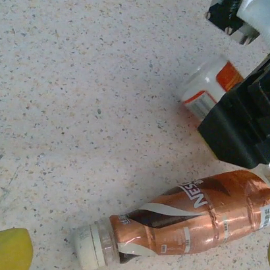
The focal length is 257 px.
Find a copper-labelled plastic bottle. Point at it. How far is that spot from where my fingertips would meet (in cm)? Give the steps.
Where the fingertips would meet: at (148, 244), depth ≈ 9.3 cm
Copper-labelled plastic bottle: at (198, 217), depth ≈ 19.5 cm
Ahead = object depth - fingertip depth = 19.5 - 9.3 = 10.2 cm
Right of the fingertips ≈ 3.9 cm
Down from the fingertips ≈ 1.7 cm
Distance = sqrt(ahead^2 + right^2 + down^2) = sqrt(10.2^2 + 3.9^2 + 1.7^2) = 11.1 cm
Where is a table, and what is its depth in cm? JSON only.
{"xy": [86, 110], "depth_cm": 24.7}
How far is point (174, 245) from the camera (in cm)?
19.4
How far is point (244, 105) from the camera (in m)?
0.183
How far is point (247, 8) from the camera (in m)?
0.159
